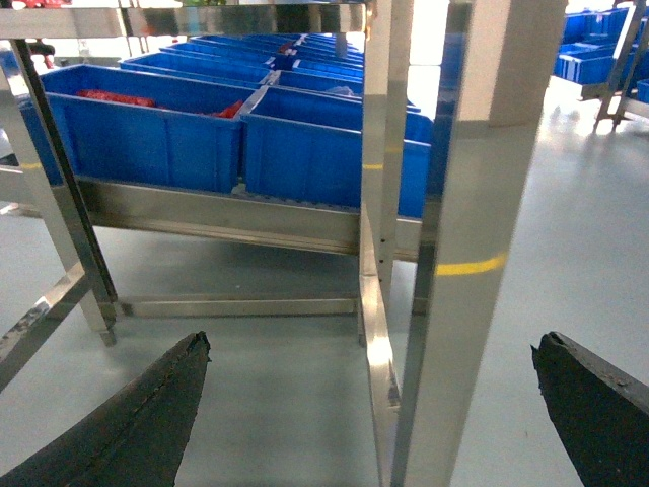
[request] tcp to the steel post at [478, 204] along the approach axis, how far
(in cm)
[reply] 10
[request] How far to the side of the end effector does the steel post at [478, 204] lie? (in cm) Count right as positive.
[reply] 6
